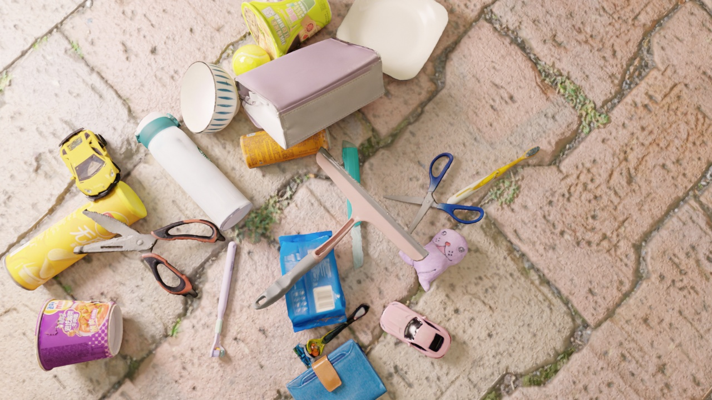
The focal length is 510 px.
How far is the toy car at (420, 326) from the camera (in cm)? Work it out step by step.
Edges: (383, 310), (448, 349)
True size across the view ≈ 12.4 cm
Size in pixels = sqrt((448 - 383)^2 + (349 - 310)^2) = 76 px
Distance from the camera = focal length * true size / size in pixels = 510 * 12.4 / 76 = 83.2 cm
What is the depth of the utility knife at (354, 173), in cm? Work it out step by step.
Edges: (348, 141), (359, 267)
True size across the view ≈ 21.6 cm
Size in pixels = sqrt((359 - 348)^2 + (267 - 141)^2) = 126 px
Distance from the camera = focal length * true size / size in pixels = 510 * 21.6 / 126 = 87.4 cm
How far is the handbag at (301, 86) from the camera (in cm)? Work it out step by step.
Edges: (248, 117), (380, 59)
True size across the view ≈ 23.2 cm
Size in pixels = sqrt((380 - 248)^2 + (117 - 59)^2) = 144 px
Distance from the camera = focal length * true size / size in pixels = 510 * 23.2 / 144 = 82.2 cm
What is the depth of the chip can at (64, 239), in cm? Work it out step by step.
Edges: (11, 278), (137, 195)
True size across the view ≈ 24.1 cm
Size in pixels = sqrt((137 - 11)^2 + (278 - 195)^2) = 151 px
Distance from the camera = focal length * true size / size in pixels = 510 * 24.1 / 151 = 81.4 cm
